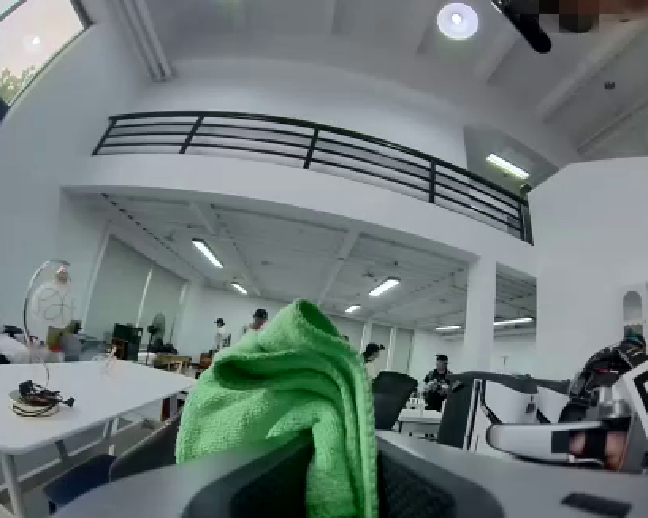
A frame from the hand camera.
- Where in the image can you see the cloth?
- (290,395)
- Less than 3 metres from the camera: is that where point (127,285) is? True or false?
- false
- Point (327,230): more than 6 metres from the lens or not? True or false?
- false
